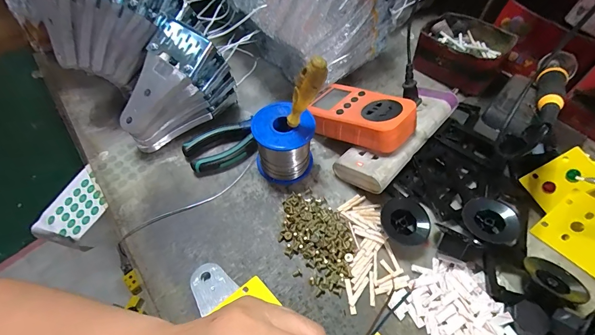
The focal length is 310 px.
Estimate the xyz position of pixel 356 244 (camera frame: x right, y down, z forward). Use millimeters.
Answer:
(58, 76, 310)

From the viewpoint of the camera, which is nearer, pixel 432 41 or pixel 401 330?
pixel 401 330

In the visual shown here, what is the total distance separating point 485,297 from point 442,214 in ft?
0.28

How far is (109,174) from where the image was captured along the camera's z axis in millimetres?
357

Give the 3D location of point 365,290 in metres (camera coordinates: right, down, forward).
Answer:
(0.062, 0.112, 0.287)

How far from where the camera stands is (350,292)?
0.28 m

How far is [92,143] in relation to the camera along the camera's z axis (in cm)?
38.2

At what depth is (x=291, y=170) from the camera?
0.34 m

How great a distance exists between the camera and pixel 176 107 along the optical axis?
0.35 metres

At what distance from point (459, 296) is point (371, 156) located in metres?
0.15

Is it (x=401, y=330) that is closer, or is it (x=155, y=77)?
(x=401, y=330)

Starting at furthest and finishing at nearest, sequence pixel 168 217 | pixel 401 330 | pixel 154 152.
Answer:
pixel 154 152 > pixel 168 217 > pixel 401 330

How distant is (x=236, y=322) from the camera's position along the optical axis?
0.16 meters

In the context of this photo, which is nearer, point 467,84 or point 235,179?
point 235,179

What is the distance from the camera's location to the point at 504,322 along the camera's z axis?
0.26m

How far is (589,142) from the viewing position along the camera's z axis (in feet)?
1.30

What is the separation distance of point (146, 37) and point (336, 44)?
8.83 inches

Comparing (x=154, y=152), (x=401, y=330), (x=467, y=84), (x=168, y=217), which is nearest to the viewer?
(x=401, y=330)

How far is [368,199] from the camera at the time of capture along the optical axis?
1.121 feet

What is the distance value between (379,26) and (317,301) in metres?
0.36

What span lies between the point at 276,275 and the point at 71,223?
234 mm

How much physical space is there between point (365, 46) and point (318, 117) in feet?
0.50

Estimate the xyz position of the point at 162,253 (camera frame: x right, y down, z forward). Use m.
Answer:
(-0.131, 0.083, 0.304)
